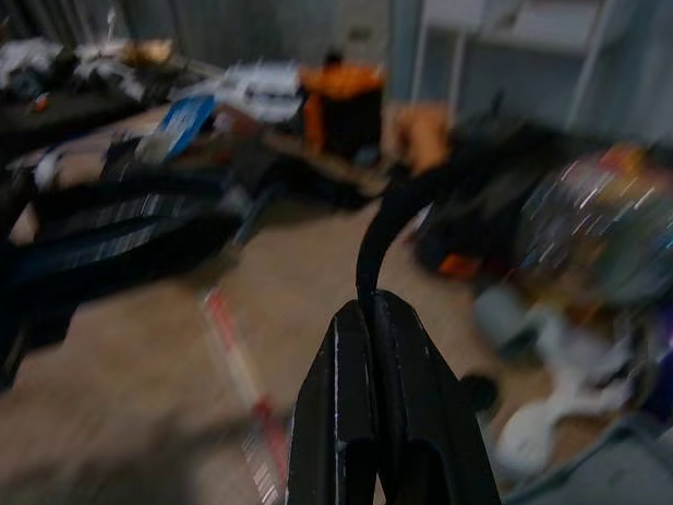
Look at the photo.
Q1. Distance between pixel x=375, y=225 and pixel x=632, y=488 please
(in cm)
A1. Approximately 16.2 cm

Q2. distance camera pixel x=613, y=457
(in cm)
A2. Approximately 18.6 cm

Q3. Check whether the camera can see a thin curved black strip.
A3. Yes

